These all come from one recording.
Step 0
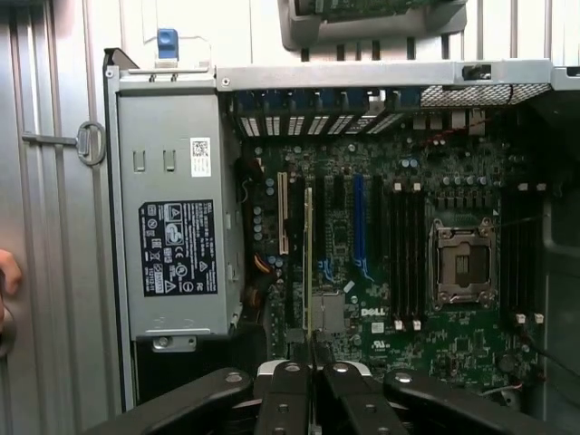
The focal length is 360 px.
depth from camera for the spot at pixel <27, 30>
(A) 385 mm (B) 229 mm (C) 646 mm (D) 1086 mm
(A)
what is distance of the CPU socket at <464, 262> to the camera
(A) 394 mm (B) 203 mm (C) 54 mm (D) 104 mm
(A)
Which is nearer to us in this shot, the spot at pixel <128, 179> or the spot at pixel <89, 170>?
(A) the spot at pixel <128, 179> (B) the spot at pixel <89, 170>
(A)
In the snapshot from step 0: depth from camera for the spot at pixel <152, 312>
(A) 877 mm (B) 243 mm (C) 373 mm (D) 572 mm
(B)
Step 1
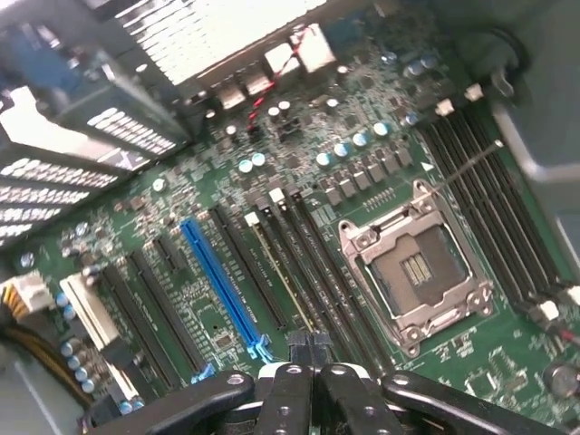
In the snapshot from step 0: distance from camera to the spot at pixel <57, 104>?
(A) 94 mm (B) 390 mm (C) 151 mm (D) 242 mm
(B)
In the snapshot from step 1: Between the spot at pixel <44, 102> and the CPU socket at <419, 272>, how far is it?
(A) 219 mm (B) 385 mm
(A)
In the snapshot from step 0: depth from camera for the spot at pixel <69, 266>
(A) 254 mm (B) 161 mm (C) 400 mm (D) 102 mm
(C)
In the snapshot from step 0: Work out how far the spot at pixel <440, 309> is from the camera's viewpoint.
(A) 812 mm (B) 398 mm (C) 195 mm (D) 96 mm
(B)
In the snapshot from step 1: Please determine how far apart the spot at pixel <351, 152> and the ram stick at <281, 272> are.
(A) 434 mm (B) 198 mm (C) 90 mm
(C)
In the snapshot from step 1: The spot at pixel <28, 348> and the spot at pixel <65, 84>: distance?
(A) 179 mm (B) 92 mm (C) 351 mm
(A)
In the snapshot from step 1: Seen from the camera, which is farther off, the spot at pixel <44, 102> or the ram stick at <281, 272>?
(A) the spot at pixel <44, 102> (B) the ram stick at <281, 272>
(B)
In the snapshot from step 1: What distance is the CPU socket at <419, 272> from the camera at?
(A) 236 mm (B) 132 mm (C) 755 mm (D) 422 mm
(A)
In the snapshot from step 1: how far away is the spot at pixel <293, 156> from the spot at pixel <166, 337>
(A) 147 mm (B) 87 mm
(A)
